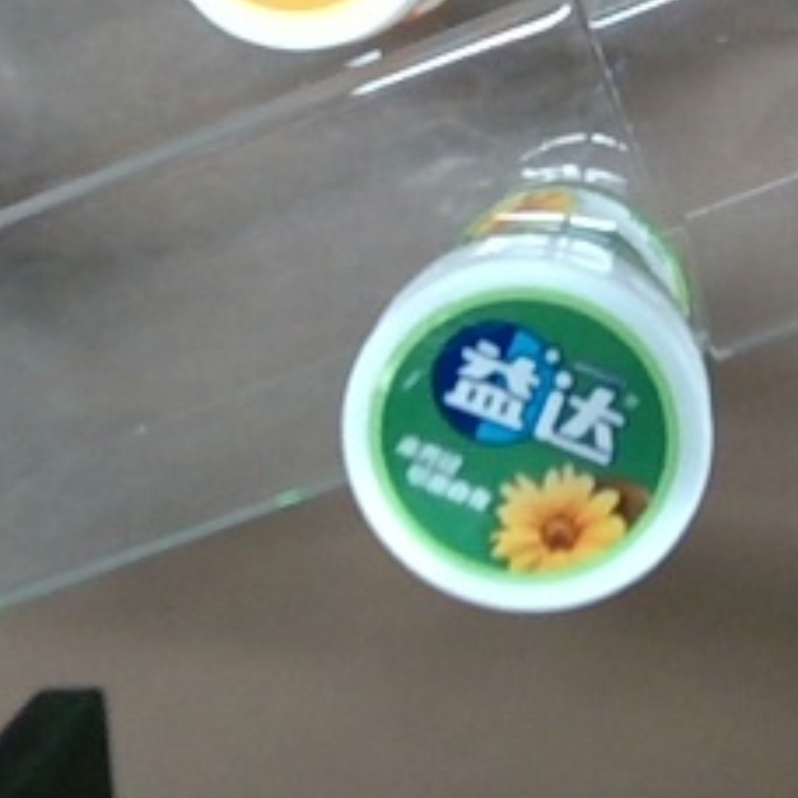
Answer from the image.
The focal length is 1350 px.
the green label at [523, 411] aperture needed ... 4.2 centimeters
